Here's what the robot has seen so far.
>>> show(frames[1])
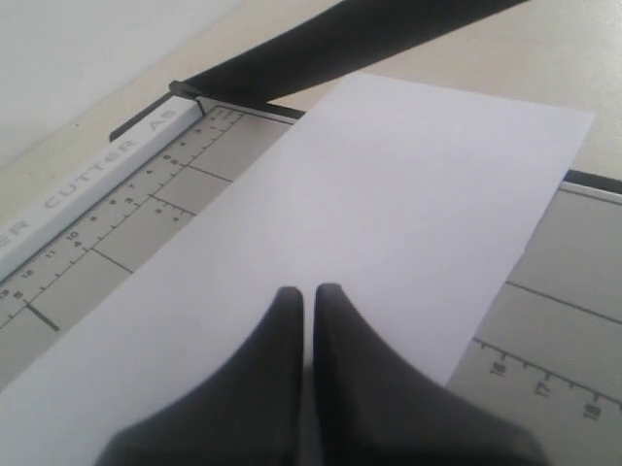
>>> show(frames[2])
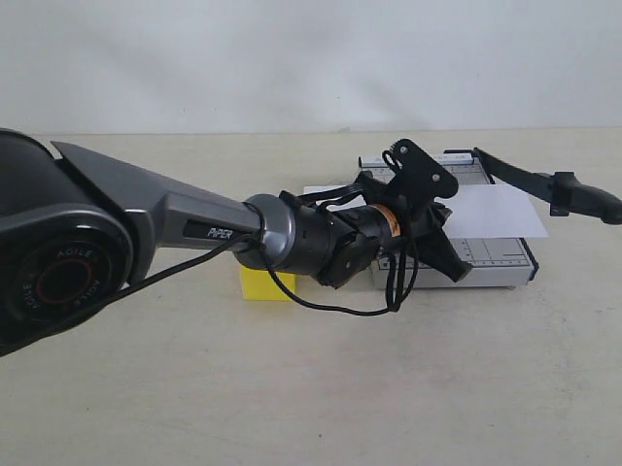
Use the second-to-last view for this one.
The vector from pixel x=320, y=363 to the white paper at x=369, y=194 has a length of 84 mm.
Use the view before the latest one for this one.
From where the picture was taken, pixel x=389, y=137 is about 196 mm away.
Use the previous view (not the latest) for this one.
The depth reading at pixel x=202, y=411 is 62 mm.
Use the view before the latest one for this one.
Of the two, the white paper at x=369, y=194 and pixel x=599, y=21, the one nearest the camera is the white paper at x=369, y=194.
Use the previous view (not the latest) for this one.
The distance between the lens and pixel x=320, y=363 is 102 mm.
